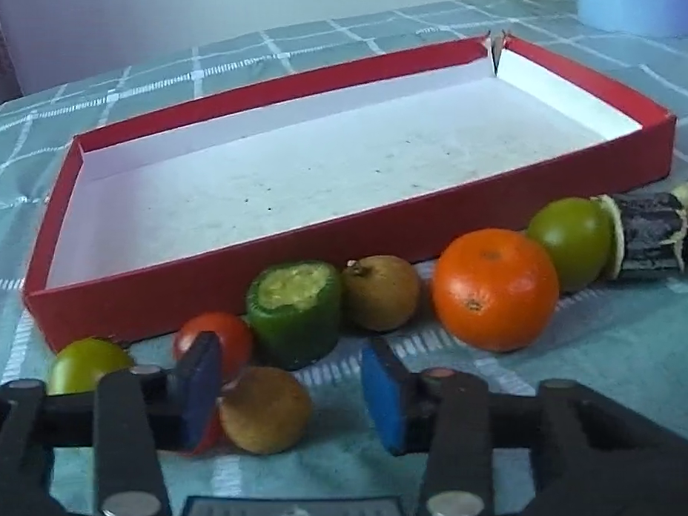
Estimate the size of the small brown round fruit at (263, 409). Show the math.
True span ~ 2.5 cm
Endpoints: (234, 384), (298, 440)
Span in the image = sqrt((298 - 234)**2 + (440 - 384)**2) = 85 px
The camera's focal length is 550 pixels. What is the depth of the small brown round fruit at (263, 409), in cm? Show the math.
Depth = focal length * true span / span in the image = 550 * 2.5 / 85 = 16.2 cm
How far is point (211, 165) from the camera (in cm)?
34.4
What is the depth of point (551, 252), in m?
0.19
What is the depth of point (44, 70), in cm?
128.0
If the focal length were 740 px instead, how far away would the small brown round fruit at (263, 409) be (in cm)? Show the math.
Depth = focal length * true span / span in the image = 740 * 2.5 / 85 = 21.8 cm
